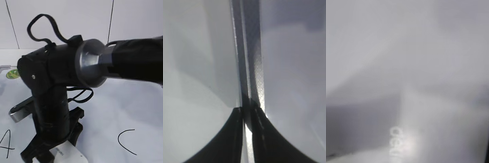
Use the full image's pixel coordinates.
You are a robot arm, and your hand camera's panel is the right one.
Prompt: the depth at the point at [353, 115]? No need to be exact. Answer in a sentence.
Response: From the viewpoint of this photo, the point at [353, 115] is 10 centimeters away.

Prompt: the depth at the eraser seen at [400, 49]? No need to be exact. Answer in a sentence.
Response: The camera is separated from the eraser seen at [400, 49] by 9 centimeters.

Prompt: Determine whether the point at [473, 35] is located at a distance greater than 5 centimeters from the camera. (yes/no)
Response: Yes.

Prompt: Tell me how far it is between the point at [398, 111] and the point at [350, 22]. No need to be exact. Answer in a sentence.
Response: A string stretched from the point at [398, 111] to the point at [350, 22] would measure 3 centimeters.

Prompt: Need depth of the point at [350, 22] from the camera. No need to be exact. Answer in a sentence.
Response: From the lens, the point at [350, 22] is about 9 centimeters away.

